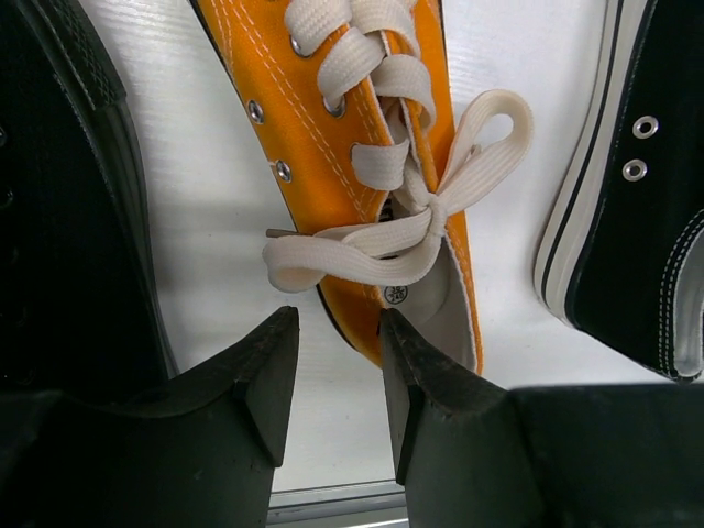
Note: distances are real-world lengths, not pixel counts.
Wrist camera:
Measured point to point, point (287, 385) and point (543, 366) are 19 centimetres apart.
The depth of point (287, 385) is 13 centimetres.
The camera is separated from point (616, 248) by 19 centimetres.
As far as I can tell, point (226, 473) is 7 centimetres from the camera.
